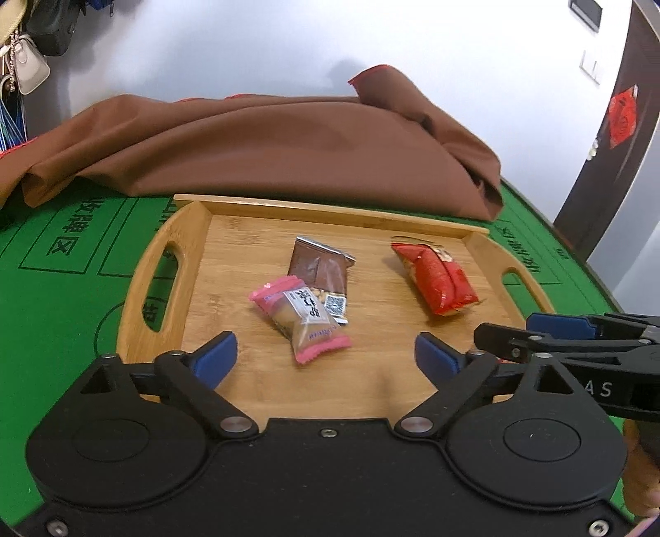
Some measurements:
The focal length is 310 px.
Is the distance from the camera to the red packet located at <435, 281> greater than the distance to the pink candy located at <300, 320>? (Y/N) Y
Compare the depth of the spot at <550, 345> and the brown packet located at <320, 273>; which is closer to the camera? the spot at <550, 345>
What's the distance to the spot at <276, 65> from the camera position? 694 mm
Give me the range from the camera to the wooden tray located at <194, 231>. 256 mm
